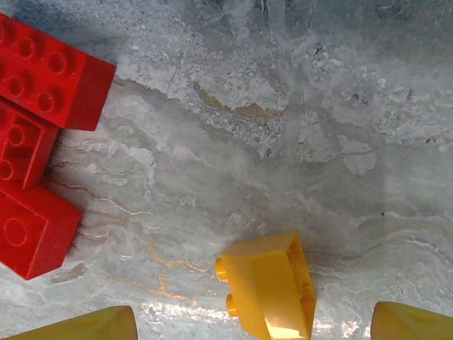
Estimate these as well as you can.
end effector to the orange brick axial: 1.5 cm.
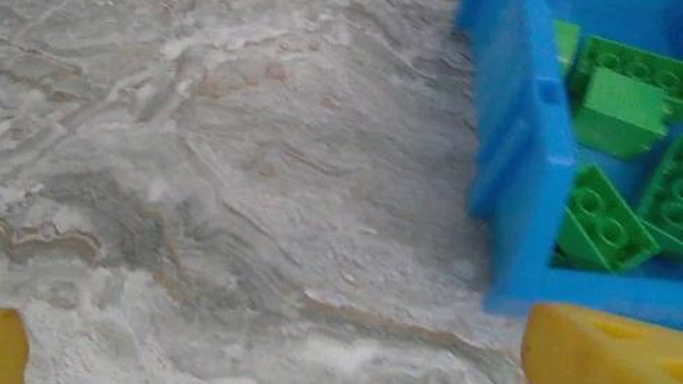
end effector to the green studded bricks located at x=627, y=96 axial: 21.3 cm.
